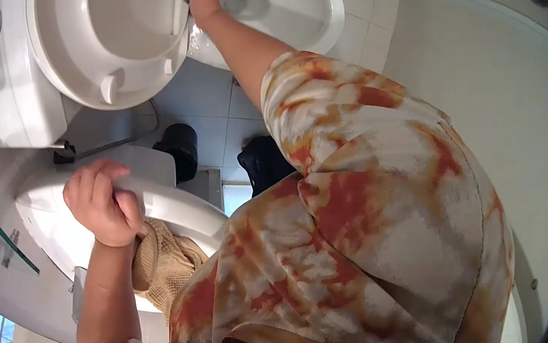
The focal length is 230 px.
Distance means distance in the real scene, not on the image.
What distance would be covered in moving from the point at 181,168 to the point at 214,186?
0.307 metres

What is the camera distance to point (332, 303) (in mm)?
118

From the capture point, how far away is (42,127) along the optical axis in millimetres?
155

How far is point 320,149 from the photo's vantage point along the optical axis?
177 millimetres

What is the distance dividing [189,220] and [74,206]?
15.4cm

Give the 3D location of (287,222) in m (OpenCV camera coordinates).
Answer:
(0.012, 0.043, 0.192)

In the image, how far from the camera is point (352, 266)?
0.125m

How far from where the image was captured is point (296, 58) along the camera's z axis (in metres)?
0.258

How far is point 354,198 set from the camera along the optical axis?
13.7 centimetres

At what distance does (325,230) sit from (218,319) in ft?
0.384

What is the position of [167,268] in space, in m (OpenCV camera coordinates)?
(-0.267, 0.257, 0.521)

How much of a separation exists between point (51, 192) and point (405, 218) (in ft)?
1.279

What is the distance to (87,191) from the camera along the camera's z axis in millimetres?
195

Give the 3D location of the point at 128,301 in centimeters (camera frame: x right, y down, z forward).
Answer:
(-18.6, 18.0, 23.0)

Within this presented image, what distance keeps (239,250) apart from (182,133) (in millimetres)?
964

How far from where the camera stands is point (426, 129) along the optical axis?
12.4cm

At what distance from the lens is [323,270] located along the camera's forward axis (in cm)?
13.8
